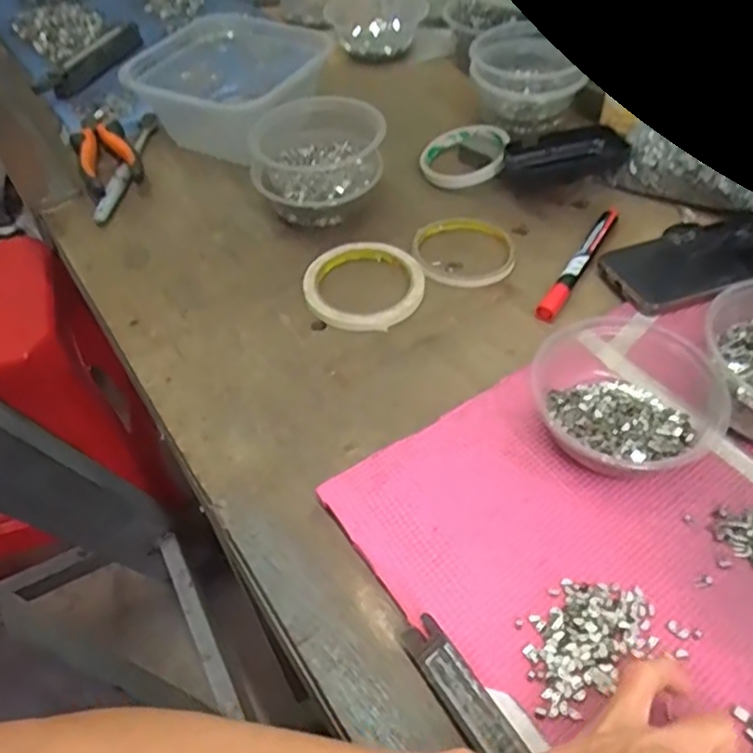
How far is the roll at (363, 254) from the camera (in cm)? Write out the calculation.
Opposite edges: (302, 286), (425, 286)
Actual size parallel to the image plane ≈ 10.1 cm
Size in the image = 425 − 302 = 123 px
Focal length ≈ 680 px
Depth = focal length × actual size ÷ size in the image = 680 × 10.1 ÷ 123 = 55.8 cm
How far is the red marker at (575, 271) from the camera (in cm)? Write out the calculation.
Opposite edges: (613, 209), (540, 320)
Actual size parallel to the image plane ≈ 10.9 cm
Size in the image = √((613 − 540)² + (320 − 209)²) = 133 px
Depth = focal length × actual size ÷ size in the image = 680 × 10.9 ÷ 133 = 55.7 cm
